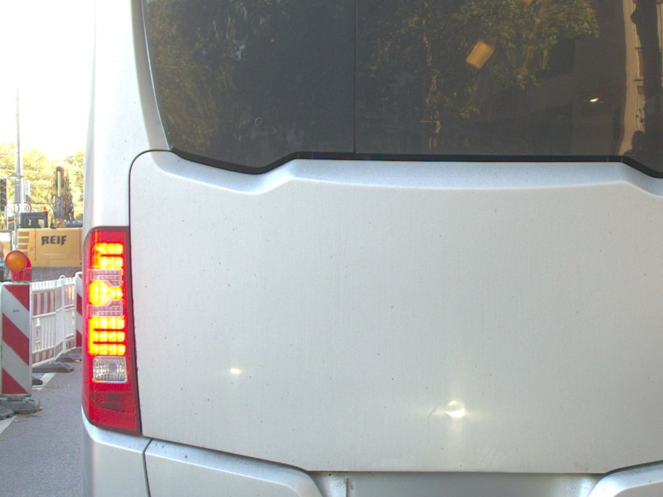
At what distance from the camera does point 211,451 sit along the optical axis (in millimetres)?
6112

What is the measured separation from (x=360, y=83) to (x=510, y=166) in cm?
56

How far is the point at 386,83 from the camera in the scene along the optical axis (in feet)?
19.8

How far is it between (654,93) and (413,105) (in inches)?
31.0

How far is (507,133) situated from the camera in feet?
19.8

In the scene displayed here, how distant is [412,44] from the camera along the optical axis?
6090mm

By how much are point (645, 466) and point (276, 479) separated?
1.21 m

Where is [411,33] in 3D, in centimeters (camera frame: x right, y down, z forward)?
(26, -69, 605)

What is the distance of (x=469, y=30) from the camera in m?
6.08

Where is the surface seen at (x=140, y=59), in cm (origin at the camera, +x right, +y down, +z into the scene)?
(-63, -62, 614)

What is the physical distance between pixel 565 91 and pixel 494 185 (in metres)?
0.39

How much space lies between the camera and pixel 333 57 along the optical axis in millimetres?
6086

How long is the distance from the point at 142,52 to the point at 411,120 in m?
0.91

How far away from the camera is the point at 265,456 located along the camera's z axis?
609cm

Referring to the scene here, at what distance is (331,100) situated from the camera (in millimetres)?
6097

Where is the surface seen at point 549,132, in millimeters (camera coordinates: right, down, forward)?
(709, -376, 6055)

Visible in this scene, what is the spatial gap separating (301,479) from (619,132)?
1528 mm

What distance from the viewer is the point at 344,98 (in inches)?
240
